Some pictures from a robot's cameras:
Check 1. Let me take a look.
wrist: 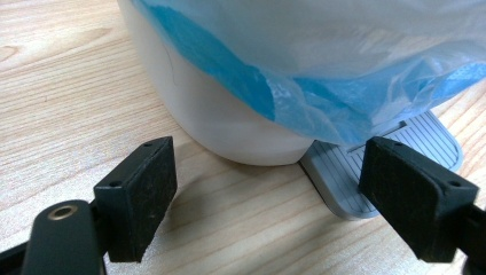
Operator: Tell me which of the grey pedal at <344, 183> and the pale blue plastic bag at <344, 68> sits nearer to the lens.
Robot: The pale blue plastic bag, by the look of it.
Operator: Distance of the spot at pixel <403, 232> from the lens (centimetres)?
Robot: I'd estimate 7.3 cm.
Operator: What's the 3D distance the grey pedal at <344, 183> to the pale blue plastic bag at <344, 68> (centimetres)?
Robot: 6.0 cm
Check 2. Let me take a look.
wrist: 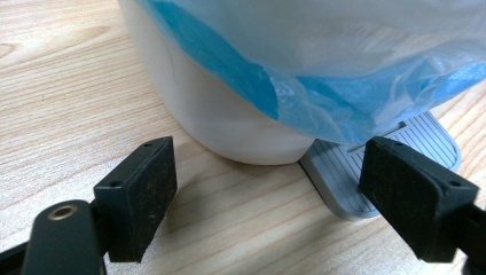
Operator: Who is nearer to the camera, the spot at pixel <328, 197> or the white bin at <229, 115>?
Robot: Looks like the white bin at <229, 115>.
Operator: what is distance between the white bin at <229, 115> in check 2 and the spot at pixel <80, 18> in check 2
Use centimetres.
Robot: Looks like 14.4 cm.
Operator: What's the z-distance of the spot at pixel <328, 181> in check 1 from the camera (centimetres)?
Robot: 10.7 cm from the camera.
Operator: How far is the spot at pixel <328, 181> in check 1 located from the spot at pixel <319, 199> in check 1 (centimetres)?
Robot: Approximately 1.0 cm.
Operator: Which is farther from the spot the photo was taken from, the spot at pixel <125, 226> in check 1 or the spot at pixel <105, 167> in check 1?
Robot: The spot at pixel <105, 167> in check 1 lies farther out.
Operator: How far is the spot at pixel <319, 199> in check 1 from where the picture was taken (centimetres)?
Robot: 11.2 cm.
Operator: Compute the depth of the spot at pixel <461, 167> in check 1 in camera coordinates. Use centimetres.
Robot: 12.8 cm from the camera.
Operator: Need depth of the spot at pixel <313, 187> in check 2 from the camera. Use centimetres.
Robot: 11.3 cm.
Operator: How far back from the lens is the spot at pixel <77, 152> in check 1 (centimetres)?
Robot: I'd estimate 11.3 cm.
